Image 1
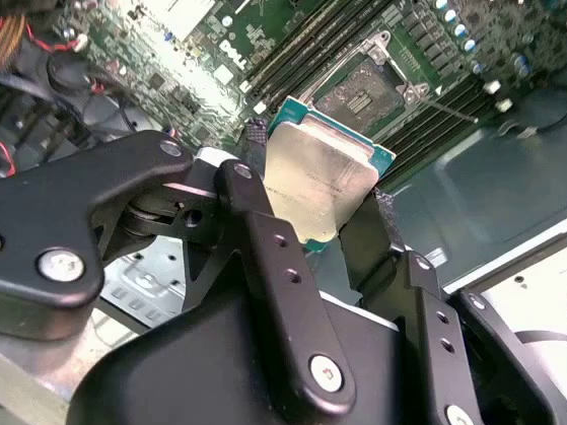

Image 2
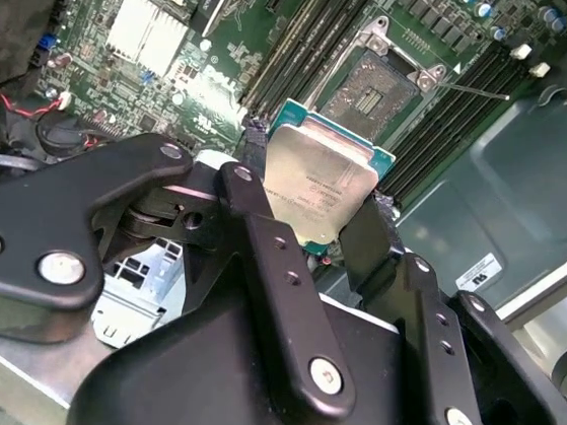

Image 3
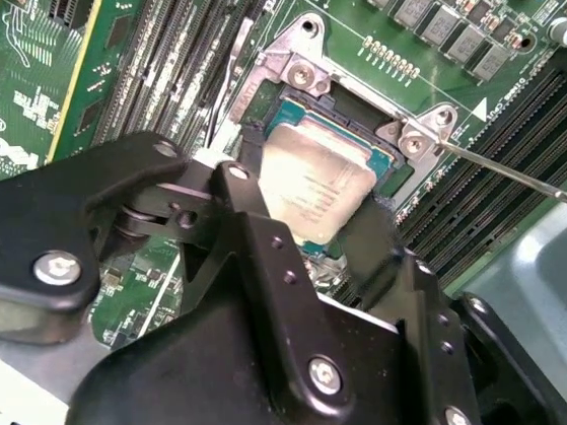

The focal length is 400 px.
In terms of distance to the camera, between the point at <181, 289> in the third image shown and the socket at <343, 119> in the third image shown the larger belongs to the point at <181, 289> in the third image shown.
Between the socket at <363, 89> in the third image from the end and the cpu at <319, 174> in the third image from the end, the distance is 21.9 centimeters.
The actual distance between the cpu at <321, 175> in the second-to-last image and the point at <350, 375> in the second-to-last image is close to 9.0 centimeters.
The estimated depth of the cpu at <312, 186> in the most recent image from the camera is 14.6 centimeters.
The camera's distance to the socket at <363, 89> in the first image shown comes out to 33.7 centimeters.
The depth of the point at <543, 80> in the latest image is 12.9 centimeters.
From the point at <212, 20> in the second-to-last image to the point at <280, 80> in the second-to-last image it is 8.9 centimeters.
